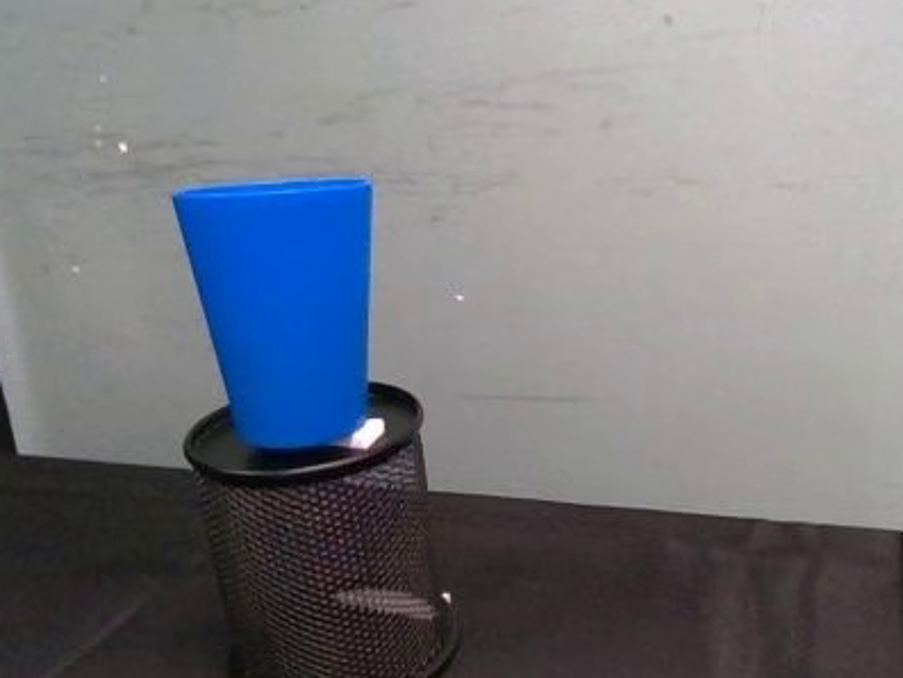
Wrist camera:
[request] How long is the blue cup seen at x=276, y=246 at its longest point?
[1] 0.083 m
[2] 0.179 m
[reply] 1
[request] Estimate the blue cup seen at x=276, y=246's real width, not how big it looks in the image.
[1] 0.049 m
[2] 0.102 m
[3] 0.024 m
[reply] 1
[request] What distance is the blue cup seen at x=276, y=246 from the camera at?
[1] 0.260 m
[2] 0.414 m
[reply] 1
